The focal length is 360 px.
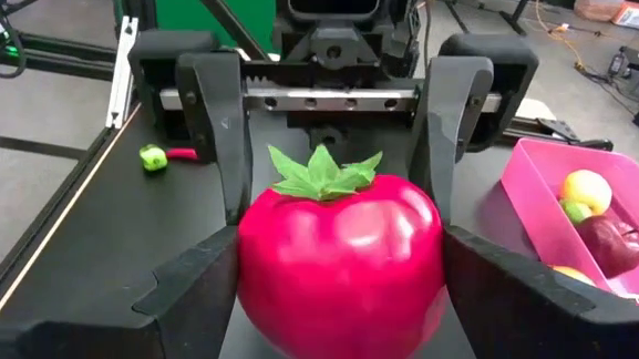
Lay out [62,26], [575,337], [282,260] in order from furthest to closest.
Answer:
[62,26] → [282,260] → [575,337]

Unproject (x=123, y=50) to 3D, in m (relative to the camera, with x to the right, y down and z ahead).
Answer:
(-0.264, -0.173, 0.481)

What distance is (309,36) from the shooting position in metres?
0.176

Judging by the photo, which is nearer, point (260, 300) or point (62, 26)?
point (260, 300)

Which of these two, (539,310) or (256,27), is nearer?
(539,310)

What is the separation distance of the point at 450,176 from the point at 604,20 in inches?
221.98

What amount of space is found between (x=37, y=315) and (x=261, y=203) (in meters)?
0.302

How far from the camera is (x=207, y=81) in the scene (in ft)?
0.496

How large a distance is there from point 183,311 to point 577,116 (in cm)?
323.4

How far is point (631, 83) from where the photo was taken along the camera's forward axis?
10.378 feet

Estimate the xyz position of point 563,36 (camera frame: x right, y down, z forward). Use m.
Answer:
(2.588, -1.524, 3.862)

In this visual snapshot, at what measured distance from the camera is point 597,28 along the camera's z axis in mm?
4187

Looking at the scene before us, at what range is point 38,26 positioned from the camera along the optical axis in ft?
7.248

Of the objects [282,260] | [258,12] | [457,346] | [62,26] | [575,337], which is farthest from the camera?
[62,26]

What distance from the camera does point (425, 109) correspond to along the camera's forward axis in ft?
0.499

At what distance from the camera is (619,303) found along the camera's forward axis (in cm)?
6.4

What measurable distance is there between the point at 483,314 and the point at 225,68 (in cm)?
12.9

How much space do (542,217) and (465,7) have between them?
4.252 metres

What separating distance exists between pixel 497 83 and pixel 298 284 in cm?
14.5

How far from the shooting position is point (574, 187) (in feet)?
1.618

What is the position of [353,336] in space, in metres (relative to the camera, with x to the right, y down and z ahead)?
(0.009, 0.041, 0.094)

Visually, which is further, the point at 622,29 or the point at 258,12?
the point at 622,29

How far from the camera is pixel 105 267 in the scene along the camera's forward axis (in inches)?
13.09
